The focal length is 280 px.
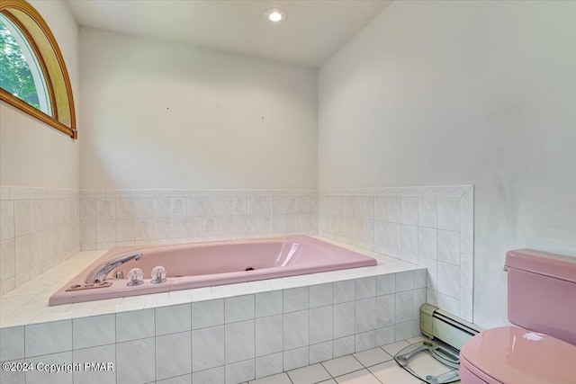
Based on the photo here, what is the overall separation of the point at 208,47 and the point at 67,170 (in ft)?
5.43

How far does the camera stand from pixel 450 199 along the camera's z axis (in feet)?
5.72

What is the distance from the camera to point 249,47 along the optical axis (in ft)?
8.91

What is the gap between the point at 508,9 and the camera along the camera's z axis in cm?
143

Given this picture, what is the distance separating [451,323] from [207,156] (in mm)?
2364

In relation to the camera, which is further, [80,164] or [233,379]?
[80,164]

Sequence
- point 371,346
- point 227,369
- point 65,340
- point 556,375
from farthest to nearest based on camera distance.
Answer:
1. point 371,346
2. point 227,369
3. point 65,340
4. point 556,375

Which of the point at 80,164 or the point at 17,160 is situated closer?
the point at 17,160

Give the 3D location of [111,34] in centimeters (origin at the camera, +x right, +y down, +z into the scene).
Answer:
(-156, -139, 245)

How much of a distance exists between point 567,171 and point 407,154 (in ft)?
3.01

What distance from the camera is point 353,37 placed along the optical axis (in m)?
2.57

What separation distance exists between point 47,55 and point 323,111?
2.38 metres

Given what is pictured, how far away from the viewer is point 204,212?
2.70 m

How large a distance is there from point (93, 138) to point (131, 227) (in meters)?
0.83

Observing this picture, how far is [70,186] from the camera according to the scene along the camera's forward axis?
219cm

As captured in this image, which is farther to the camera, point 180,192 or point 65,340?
point 180,192

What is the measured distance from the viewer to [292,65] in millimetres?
3090

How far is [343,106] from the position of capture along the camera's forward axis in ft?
9.03

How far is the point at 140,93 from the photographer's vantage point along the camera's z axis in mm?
2516

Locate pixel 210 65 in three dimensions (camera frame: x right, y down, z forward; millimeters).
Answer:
(-769, -1253, 2744)

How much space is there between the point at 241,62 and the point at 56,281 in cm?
241

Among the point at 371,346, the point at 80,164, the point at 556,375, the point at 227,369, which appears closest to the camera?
the point at 556,375

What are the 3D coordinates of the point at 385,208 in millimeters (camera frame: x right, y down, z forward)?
(789, 131, 2244)
